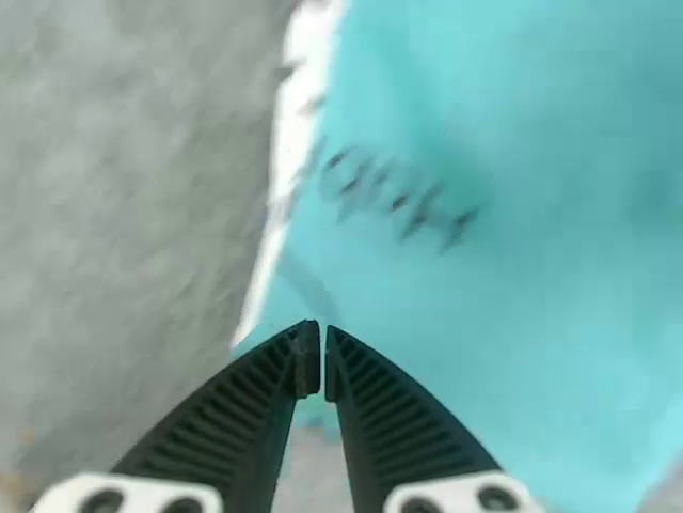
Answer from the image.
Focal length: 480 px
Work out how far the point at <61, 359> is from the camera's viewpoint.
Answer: Roughly 8.1 in.
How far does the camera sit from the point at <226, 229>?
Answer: Depth: 7.5 in.
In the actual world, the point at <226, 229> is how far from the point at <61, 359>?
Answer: Around 3.7 in, point to point.
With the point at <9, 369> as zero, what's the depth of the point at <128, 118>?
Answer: Roughly -1.2 in.
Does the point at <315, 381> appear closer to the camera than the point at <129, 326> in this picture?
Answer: Yes.
